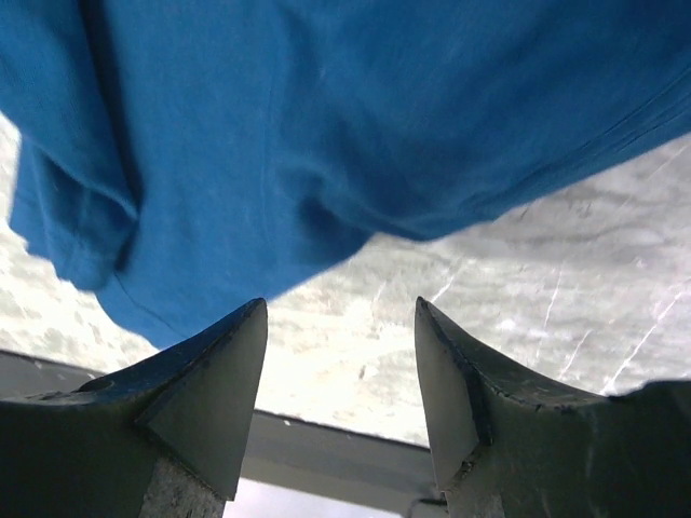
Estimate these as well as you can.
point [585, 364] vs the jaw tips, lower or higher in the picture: lower
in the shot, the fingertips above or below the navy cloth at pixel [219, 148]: below
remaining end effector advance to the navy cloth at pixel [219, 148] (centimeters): 4.5
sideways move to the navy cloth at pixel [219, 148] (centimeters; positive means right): -4.3
